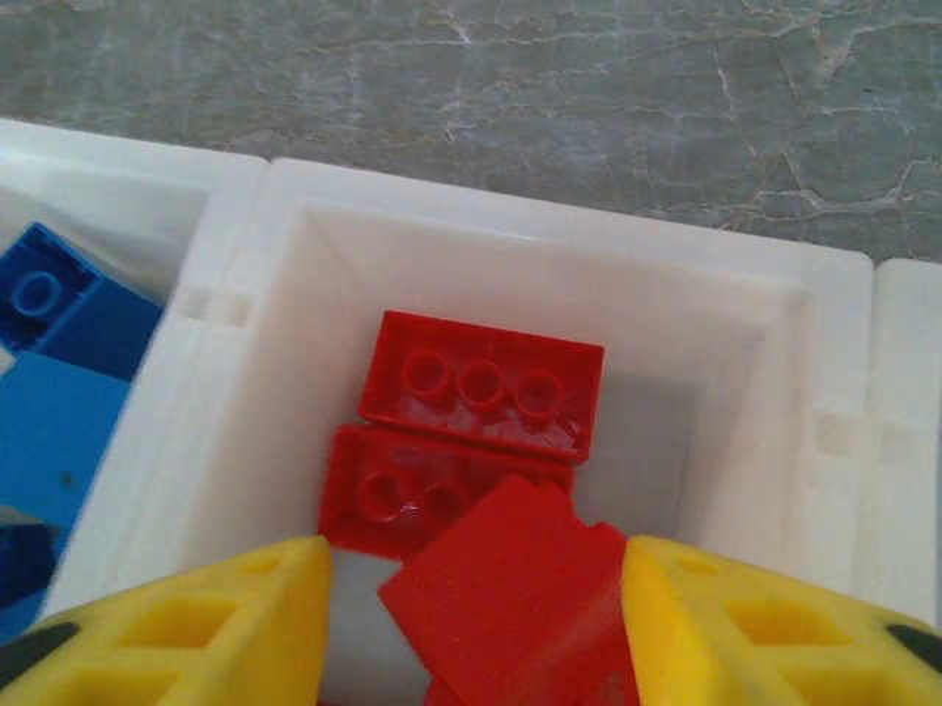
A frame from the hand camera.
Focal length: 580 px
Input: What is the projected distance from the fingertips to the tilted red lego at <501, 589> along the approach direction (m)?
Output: 0.009 m.
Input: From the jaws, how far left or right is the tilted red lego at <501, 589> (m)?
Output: 0.004 m to the right.
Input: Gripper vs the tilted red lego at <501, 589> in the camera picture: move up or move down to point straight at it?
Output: Down.
